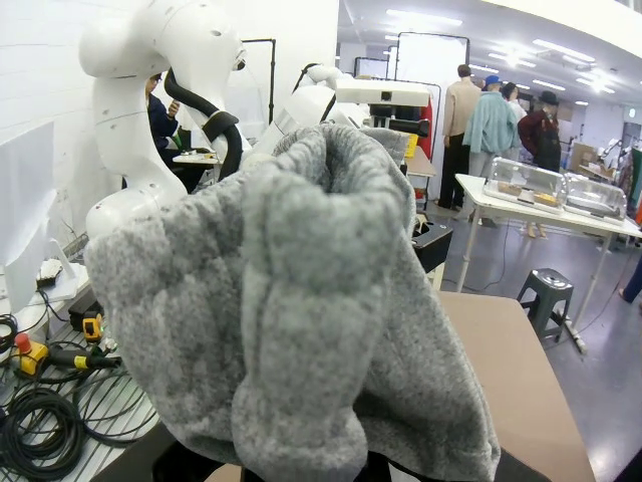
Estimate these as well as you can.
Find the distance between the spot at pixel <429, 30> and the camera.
4.597 m
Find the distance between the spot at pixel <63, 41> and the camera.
1.937 m
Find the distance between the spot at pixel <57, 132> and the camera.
2.218 m
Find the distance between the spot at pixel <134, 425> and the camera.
0.587 m
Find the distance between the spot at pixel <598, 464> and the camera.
1.100 m
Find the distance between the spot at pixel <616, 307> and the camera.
2.285 m
